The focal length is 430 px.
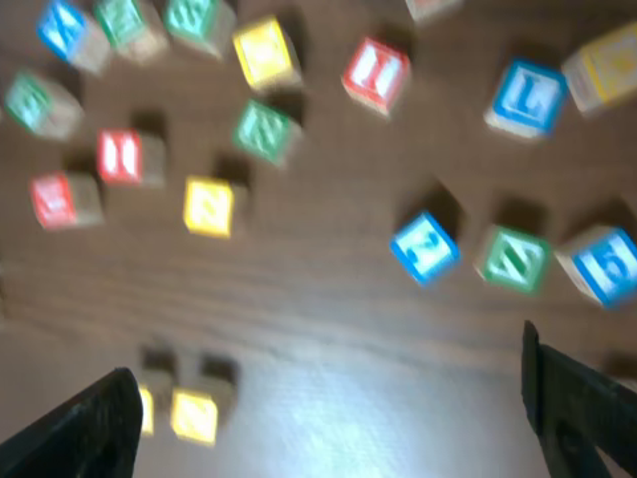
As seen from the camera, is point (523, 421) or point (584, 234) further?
point (523, 421)

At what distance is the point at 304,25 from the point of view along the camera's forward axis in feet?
0.92

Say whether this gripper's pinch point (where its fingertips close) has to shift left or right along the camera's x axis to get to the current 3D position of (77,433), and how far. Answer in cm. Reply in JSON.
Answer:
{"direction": "left", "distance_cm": 4.1}

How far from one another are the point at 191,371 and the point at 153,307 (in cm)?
5.6

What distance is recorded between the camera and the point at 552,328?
0.872ft

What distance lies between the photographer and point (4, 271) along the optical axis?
0.35 m

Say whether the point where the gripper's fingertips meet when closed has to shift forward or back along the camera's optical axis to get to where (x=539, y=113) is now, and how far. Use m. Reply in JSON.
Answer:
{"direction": "forward", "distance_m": 0.133}

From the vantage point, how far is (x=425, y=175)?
273mm

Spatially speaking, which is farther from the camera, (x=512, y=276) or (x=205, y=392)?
(x=205, y=392)

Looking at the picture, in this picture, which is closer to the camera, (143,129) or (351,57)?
(351,57)

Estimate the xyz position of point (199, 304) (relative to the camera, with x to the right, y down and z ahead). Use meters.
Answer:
(-0.087, 0.048, 0.316)

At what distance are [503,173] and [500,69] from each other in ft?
0.20

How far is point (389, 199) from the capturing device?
11.00 inches

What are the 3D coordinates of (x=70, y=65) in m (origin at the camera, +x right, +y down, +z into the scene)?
(-0.186, -0.130, 0.320)

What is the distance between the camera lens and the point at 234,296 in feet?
1.01

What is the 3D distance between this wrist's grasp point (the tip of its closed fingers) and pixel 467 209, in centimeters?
20.5

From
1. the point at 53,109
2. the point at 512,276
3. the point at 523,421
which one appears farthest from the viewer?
the point at 53,109

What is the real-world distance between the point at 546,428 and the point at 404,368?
0.21m

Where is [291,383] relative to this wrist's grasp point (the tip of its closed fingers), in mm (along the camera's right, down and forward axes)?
(-19, 68, 211)

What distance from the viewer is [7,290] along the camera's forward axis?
35.2 cm

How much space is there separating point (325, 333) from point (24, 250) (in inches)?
9.96

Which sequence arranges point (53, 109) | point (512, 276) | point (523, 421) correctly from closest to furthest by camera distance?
point (512, 276), point (523, 421), point (53, 109)

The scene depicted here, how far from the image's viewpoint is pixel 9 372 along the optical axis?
359 millimetres

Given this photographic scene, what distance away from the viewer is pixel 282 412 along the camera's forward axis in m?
0.31

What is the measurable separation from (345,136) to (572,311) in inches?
7.02

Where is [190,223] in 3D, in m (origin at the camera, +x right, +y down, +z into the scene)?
(-0.083, -0.010, 0.280)

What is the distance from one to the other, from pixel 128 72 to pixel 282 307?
203 millimetres
